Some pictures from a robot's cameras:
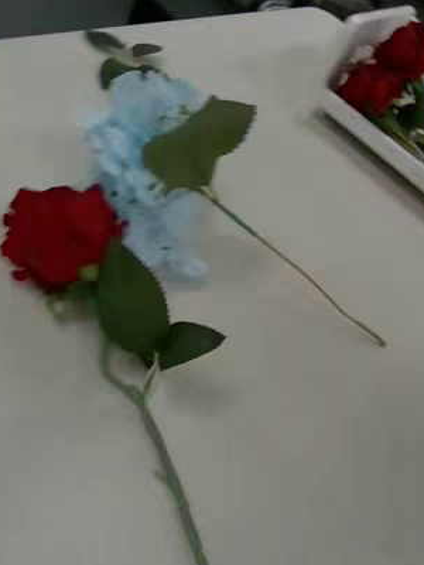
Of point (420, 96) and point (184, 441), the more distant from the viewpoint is point (420, 96).
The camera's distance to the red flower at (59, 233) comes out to 340 millimetres.
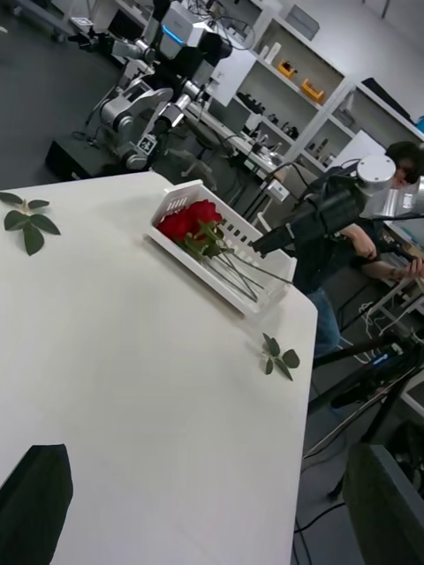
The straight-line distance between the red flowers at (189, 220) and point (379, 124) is 5470 millimetres.
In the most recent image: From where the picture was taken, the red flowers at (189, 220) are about 827 millimetres away.
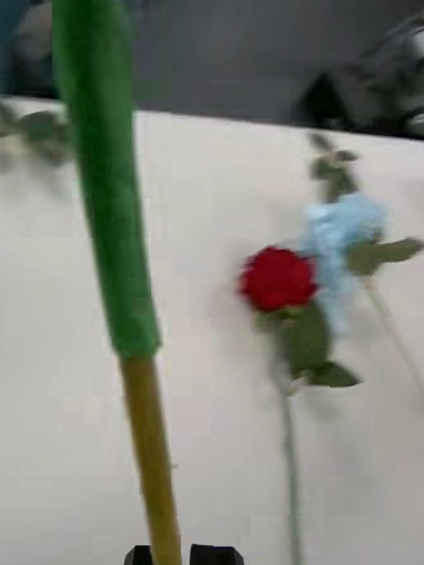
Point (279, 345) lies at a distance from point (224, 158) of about 254 millimetres.
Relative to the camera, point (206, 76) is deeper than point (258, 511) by 1808 millimetres.
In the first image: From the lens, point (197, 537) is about 312 millimetres away.
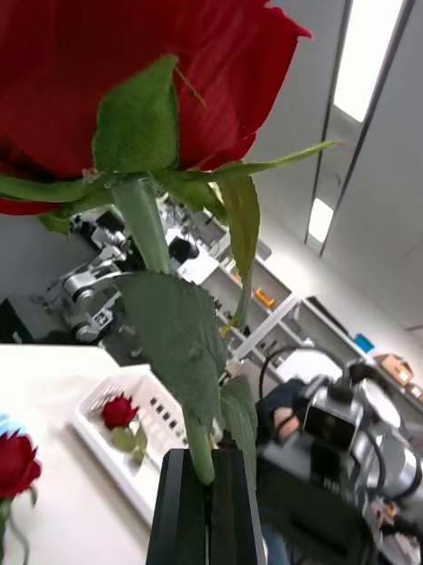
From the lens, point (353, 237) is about 4552 millimetres away.
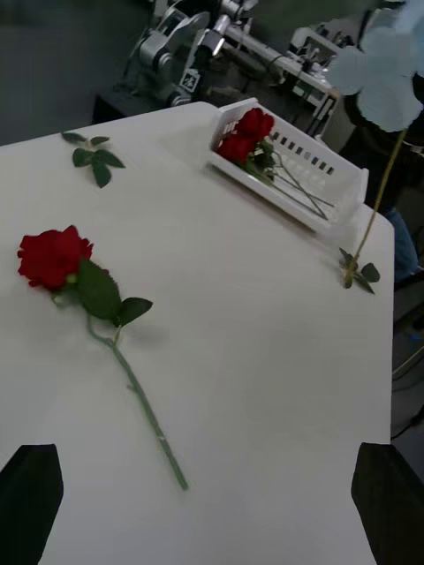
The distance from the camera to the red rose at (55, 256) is 361 millimetres.
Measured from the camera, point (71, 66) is 2804 millimetres away.
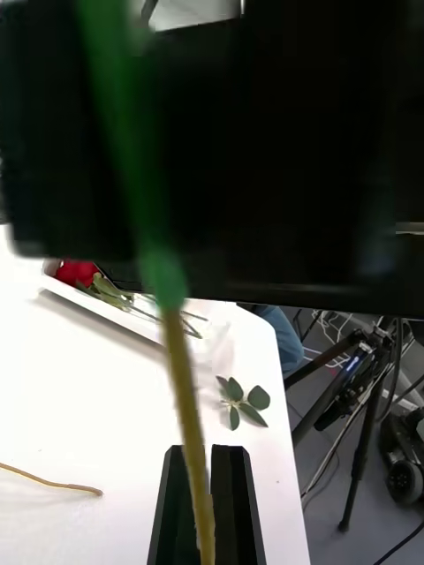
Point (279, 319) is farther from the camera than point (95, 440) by 1243 millimetres.
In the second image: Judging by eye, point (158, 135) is 2063 millimetres from the camera.
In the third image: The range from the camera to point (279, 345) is 516 millimetres.
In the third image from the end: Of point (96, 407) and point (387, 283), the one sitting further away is point (387, 283).
